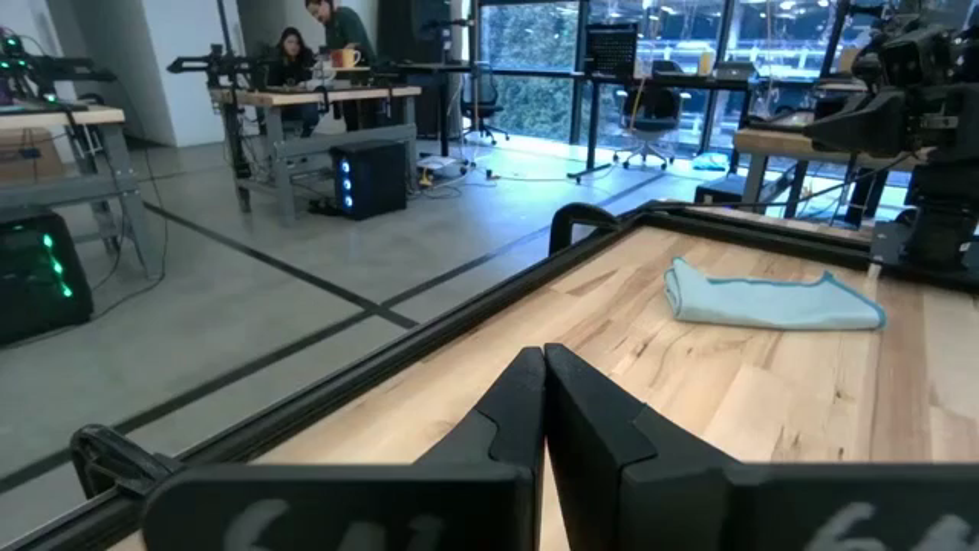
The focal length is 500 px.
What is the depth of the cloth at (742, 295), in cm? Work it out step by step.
Actual size ~ 21.2 cm
Edge pixels: (666, 288), (879, 308)
Size in pixels = sqrt((879 - 666)**2 + (308 - 288)**2) = 214 px
Depth = focal length * actual size / size in pixels = 500 * 21.2 / 214 = 49.5 cm
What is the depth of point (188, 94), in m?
4.73
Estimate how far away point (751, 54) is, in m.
3.78
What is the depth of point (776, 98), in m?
3.39
